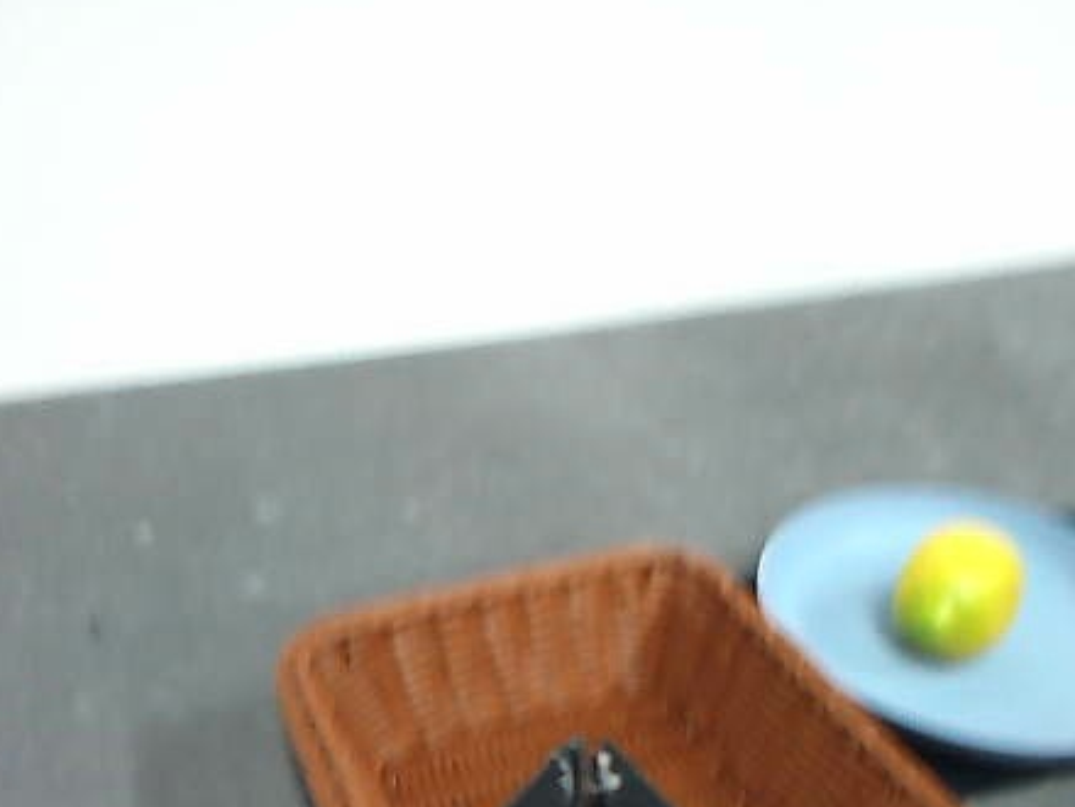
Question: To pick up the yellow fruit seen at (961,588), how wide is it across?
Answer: 0.052 m

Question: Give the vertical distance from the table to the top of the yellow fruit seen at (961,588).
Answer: 0.056 m

